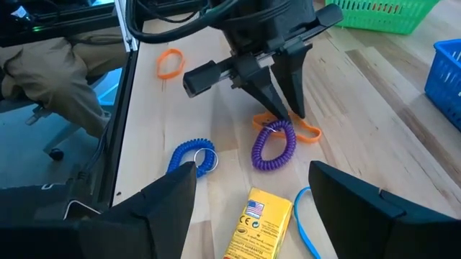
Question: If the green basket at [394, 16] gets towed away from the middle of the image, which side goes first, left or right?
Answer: Right.

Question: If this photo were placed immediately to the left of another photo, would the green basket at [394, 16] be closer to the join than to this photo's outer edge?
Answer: Yes.

